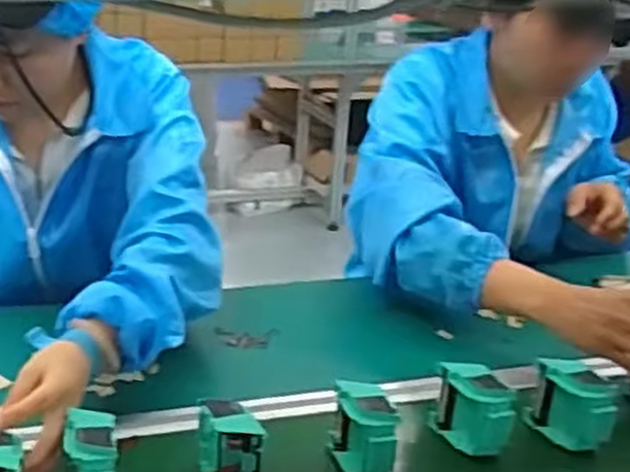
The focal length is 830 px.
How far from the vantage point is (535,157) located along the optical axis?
4.106 ft

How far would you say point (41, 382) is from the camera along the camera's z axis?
2.232 ft

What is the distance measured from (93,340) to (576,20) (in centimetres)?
68.7

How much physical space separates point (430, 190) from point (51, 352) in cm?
52.6

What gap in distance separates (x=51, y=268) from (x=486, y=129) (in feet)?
2.02

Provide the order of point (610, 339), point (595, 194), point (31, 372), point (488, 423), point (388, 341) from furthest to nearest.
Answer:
point (595, 194) > point (388, 341) > point (610, 339) > point (488, 423) > point (31, 372)

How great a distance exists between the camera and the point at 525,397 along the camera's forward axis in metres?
0.86

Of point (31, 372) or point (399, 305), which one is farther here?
point (399, 305)

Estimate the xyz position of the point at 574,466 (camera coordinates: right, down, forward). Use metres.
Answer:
(0.251, 0.225, 0.811)

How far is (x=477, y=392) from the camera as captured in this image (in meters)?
0.77

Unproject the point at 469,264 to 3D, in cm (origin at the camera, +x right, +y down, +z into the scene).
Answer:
(17.3, 3.5, 96.4)

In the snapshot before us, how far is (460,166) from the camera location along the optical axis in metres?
1.19

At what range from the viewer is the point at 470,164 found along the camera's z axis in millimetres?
1194

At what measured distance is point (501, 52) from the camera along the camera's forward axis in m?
1.15

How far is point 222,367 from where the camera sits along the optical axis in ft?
3.02

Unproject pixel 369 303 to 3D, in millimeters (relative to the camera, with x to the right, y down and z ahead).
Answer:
(69, 89, 1081)

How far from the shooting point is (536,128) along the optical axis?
4.146 ft

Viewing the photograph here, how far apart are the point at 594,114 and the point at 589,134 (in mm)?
40

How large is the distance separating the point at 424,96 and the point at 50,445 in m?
0.70

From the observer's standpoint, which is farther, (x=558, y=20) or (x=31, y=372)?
(x=558, y=20)

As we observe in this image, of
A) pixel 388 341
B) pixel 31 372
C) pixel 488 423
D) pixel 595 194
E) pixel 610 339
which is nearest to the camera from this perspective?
pixel 31 372

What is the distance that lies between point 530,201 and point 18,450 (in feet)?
2.75

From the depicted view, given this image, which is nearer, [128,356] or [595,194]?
[128,356]
